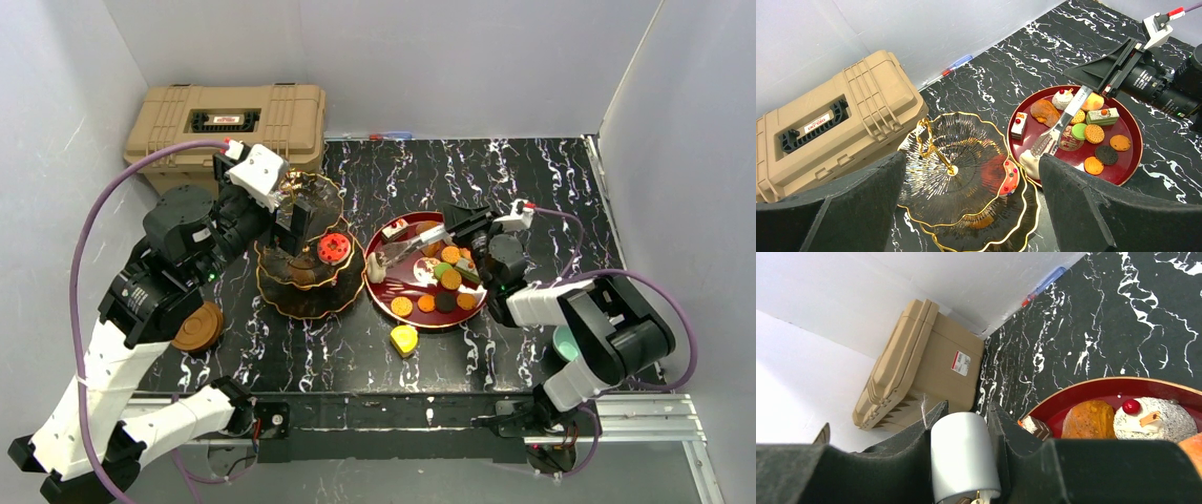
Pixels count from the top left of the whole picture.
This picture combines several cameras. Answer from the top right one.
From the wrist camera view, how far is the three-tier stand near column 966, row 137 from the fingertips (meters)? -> ~0.188 meters
